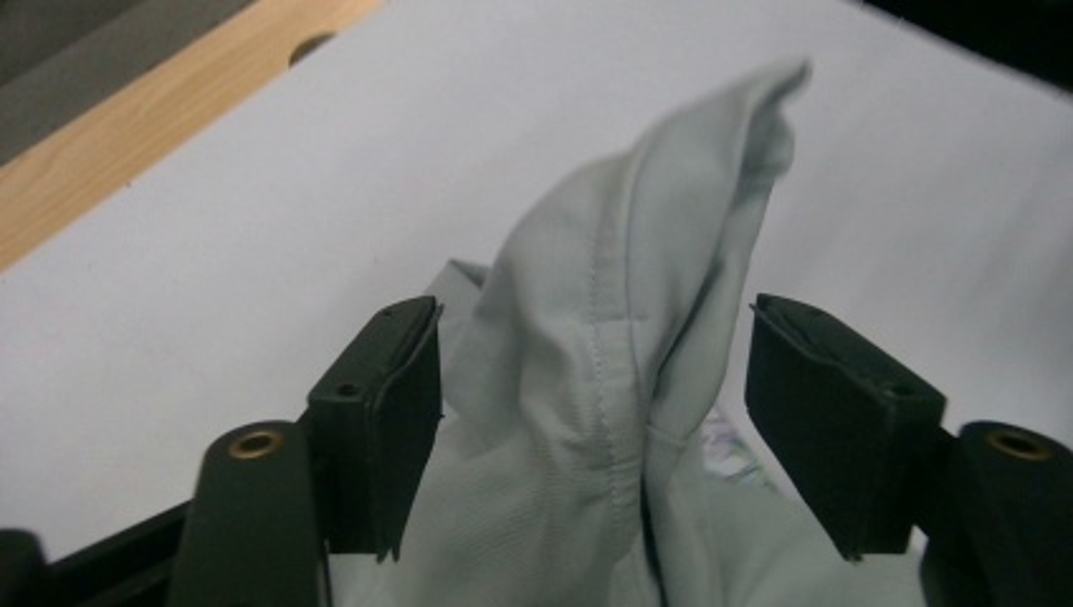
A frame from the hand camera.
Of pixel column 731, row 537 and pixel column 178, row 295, pixel column 731, row 537 is higher.
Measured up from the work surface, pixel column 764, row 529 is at 23 millimetres.
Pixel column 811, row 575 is 23 millimetres above the work surface.
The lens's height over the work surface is 251 millimetres.
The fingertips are 144 millimetres off the work surface.
